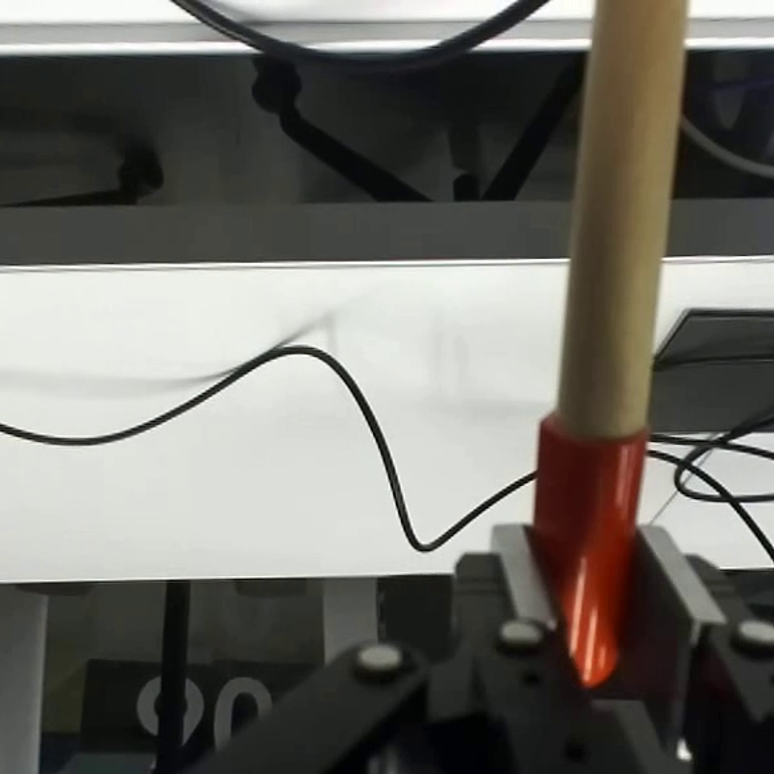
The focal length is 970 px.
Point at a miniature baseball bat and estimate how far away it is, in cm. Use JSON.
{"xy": [621, 225], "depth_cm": 15.0}
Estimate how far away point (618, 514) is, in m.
0.160
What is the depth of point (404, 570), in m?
1.180
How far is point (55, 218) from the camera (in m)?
0.563
